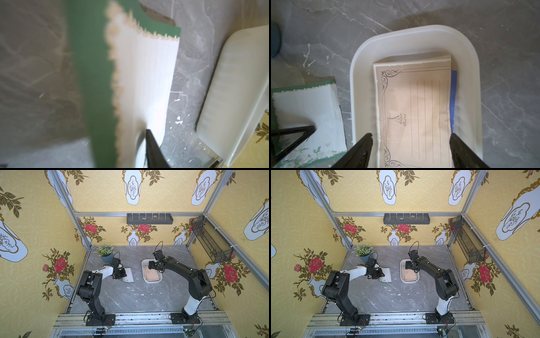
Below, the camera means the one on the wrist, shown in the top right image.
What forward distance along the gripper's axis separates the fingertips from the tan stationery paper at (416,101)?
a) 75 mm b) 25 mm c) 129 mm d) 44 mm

a) 75 mm

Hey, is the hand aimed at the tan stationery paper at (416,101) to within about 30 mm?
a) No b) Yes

b) Yes

